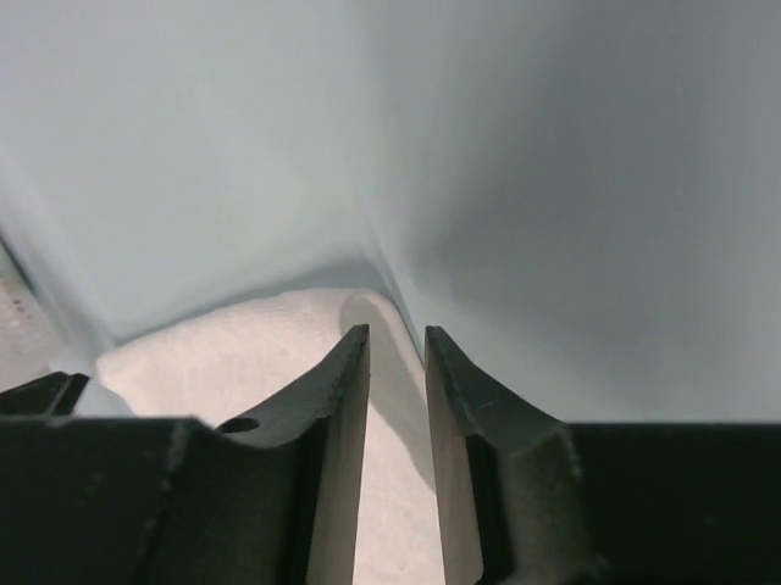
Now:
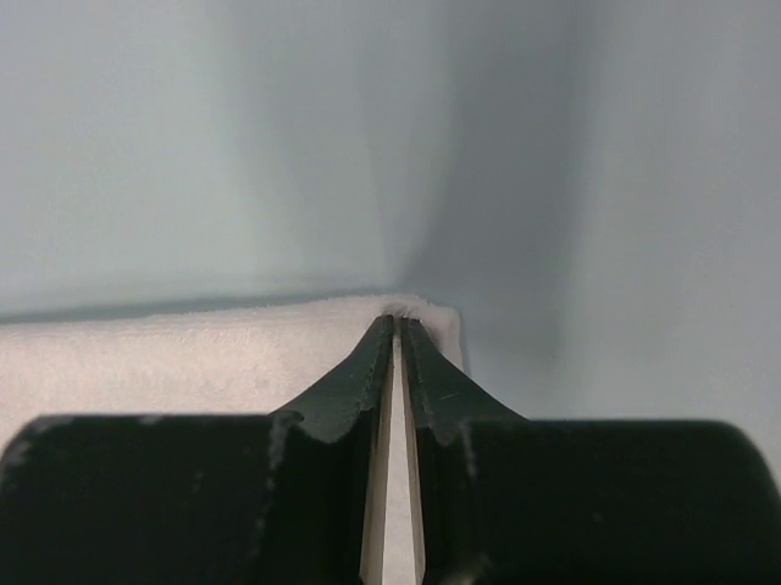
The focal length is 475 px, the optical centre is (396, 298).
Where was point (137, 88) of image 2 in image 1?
[186, 142]
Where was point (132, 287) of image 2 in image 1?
[215, 288]
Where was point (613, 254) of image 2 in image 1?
[507, 186]
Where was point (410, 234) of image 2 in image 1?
[361, 207]
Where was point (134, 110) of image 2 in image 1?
[188, 158]
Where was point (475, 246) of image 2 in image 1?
[406, 206]
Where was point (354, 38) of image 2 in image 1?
[288, 64]
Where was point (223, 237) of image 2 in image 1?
[254, 238]
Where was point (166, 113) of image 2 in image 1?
[204, 155]
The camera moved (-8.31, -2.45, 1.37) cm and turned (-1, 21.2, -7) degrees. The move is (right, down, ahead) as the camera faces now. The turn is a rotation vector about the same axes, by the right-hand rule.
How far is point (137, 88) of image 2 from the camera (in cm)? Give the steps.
In image 1: (186, 142)
Lens distortion: small
Without the rotation = (186, 142) rotated by (1, -21.2, 7) degrees = (-51, 42)
Disparity in x = -51 - 137 = -188 px
Pixels from centre = -51 - 396 = -447 px
Depth = (focal length × move right - pixels from centre × move ahead) / disparity = (475 × (-8.31) - (-447) × 1.37) / (-188) = (-3947.25 - (-612.39)) / (-188) = -3334.86 / (-188) = 17.7 cm
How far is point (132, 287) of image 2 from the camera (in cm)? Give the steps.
In image 1: (215, 288)
Lens distortion: small
Without the rotation = (215, 288) rotated by (1, -21.2, 7) degrees = (-28, 236)
Disparity in x = -28 - 132 = -160 px
Pixels from centre = -28 - 396 = -424 px
Depth = (focal length × move right - pixels from centre × move ahead) / disparity = (475 × (-8.31) - (-424) × 1.37) / (-160) = (-3947.25 - (-580.88)) / (-160) = -3366.37 / (-160) = 21.0 cm
